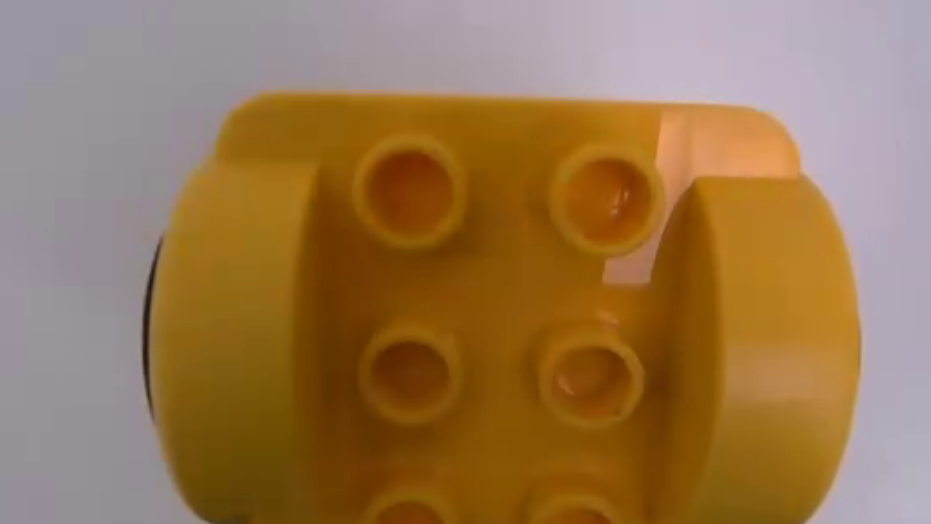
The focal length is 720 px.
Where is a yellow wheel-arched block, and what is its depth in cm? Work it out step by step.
Location: (482, 318)
Edge pixels: (156, 423), (851, 423)
Size in the image = 851 − 156 = 695 px
Real size ≈ 6.0 cm
Distance = focal length × real size / size in the image = 720 × 6.0 / 695 = 6.2 cm
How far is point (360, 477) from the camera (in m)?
0.071
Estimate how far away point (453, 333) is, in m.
0.068
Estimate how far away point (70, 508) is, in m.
0.172
